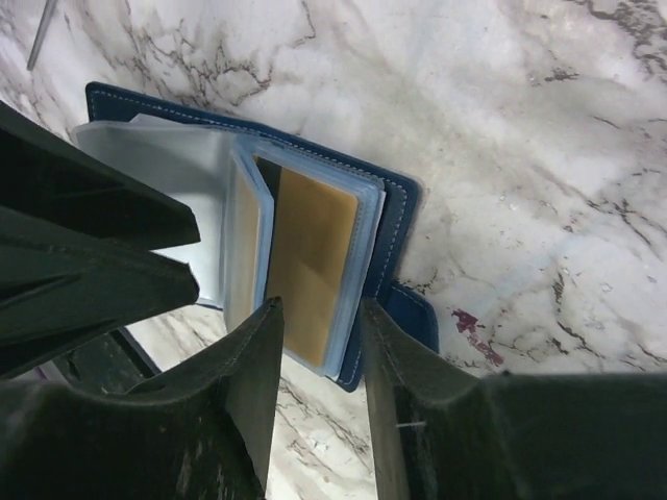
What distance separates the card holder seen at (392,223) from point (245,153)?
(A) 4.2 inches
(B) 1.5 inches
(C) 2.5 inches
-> C
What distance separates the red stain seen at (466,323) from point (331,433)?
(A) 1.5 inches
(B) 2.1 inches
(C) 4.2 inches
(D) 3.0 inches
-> C
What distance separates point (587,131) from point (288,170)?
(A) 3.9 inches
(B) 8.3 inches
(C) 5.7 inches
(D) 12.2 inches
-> A
